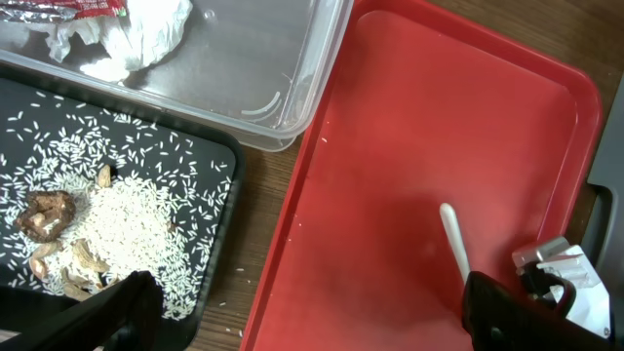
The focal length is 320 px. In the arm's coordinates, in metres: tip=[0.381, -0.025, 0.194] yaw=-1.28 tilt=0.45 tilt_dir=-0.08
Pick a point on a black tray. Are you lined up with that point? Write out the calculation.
Black tray: pixel (26, 306)
Where the gripper would land: (275, 203)
Offset right in the picture ≈ -0.202 m
Offset up in the picture ≈ -0.079 m
Picture right, in the arm's axes = (cos(yaw), sin(yaw)) = (cos(-1.28), sin(-1.28)) = (0.287, -0.958)
Picture up, in the arm's axes = (-sin(yaw), cos(yaw)) = (0.958, 0.287)
Move = offset right · picture right + offset up · picture up = -0.202 · (0.287, -0.958) + (-0.079) · (0.958, 0.287) = (-0.134, 0.171) m
Target = tip + move = (0.381, -0.025) + (-0.134, 0.171) = (0.247, 0.146) m
Length of the move = √((-0.134)² + 0.171²) = 0.217 m
Lined up (within 0.02 m)? 0.217 ≥ 0.02, so no
